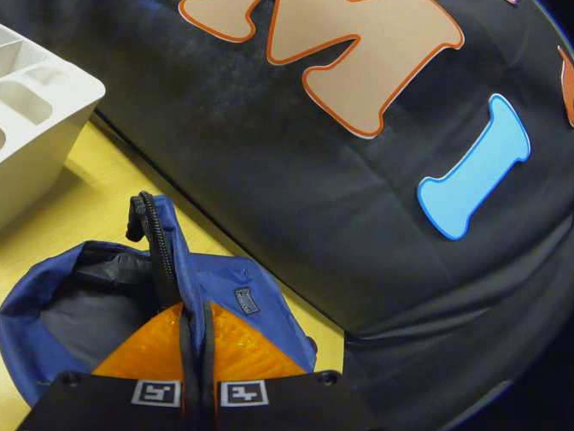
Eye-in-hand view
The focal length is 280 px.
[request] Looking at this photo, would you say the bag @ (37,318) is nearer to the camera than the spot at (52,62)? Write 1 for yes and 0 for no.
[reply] 1
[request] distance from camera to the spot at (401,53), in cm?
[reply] 30.8 centimeters.
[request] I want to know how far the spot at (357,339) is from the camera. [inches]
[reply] 26.7 inches.
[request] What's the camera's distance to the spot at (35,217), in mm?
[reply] 246 millimeters.
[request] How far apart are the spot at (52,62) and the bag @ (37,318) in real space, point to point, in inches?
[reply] 14.4 inches.
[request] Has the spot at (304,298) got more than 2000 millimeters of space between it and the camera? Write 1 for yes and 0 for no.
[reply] 0
